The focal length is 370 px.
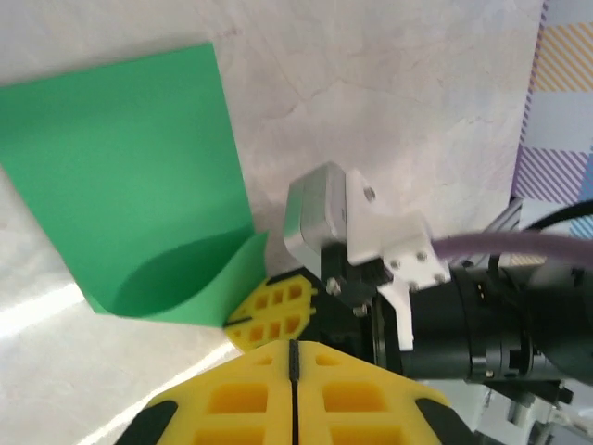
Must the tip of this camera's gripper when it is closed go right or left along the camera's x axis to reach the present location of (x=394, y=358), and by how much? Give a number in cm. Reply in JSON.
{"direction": "right", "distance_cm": 4.5}

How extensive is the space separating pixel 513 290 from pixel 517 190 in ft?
1.800

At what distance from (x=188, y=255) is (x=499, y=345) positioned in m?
0.157

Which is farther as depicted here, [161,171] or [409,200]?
[409,200]

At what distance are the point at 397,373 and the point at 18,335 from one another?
159 mm

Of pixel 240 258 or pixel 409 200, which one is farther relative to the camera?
pixel 409 200

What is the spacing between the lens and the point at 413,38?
0.280 m

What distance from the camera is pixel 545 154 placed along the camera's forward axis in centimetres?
58.2

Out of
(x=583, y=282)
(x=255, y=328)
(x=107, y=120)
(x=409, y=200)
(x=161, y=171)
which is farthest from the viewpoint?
(x=409, y=200)

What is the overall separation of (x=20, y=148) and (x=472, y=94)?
0.395 m

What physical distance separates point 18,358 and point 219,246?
0.100 m

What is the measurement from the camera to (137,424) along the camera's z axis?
5.8 cm

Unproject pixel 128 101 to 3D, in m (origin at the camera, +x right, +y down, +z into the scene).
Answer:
(-0.068, -0.051, 0.151)

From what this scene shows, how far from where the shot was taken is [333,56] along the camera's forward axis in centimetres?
22.6

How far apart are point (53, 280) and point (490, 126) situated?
1.531 ft

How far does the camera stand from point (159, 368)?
0.197 meters

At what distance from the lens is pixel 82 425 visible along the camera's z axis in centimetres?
17.5

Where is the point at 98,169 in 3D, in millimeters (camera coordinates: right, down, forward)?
(-80, -23, 150)

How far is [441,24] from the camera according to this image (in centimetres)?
30.3

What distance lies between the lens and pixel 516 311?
0.546 ft

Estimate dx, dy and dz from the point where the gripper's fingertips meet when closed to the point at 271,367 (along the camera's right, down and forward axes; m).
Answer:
(-0.005, -0.006, -0.018)

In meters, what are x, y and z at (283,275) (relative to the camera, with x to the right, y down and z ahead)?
(-0.005, 0.031, 0.217)

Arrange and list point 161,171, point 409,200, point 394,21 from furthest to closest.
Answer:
1. point 409,200
2. point 394,21
3. point 161,171

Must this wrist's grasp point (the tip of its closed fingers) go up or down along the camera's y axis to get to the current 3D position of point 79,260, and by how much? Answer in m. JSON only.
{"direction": "up", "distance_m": 0.020}

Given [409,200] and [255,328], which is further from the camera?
[409,200]

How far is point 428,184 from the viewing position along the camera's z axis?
1.191 feet

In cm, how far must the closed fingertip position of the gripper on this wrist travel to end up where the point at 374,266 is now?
4.9
